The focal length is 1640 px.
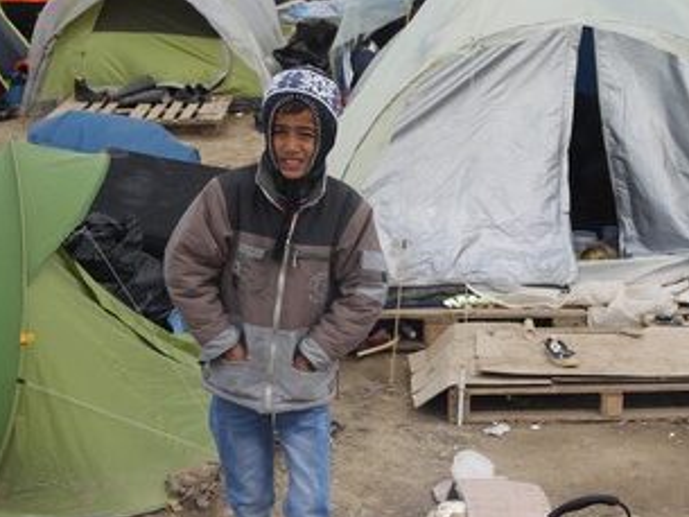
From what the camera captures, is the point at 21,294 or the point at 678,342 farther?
the point at 678,342

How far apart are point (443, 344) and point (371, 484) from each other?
131 centimetres

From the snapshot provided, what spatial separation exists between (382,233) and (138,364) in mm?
2362

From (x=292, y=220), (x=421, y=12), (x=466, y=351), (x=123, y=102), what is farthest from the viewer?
(x=123, y=102)

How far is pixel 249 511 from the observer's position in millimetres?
5248

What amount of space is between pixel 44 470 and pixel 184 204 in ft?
7.89

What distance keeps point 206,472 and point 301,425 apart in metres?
2.25

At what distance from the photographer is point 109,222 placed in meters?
8.56

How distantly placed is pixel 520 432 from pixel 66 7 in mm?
9079

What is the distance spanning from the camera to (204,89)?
15.9m

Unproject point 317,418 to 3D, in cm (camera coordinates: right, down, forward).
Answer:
(-8, 50, 510)

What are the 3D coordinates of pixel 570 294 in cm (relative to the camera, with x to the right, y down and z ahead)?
(127, 20, 920)

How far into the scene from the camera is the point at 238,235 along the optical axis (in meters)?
5.00

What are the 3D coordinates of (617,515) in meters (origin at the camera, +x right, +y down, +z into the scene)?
(1.18, 1.11, 7.06)

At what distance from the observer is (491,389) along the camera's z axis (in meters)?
8.17

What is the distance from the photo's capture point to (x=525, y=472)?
761 centimetres

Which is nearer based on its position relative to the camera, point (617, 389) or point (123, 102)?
point (617, 389)

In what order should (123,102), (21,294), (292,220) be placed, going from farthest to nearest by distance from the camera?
1. (123,102)
2. (21,294)
3. (292,220)

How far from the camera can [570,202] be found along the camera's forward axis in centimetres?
1034

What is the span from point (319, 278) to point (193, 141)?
32.4ft

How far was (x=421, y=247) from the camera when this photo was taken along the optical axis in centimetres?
941

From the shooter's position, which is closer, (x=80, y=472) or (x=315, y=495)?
(x=315, y=495)

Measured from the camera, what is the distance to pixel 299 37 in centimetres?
1757
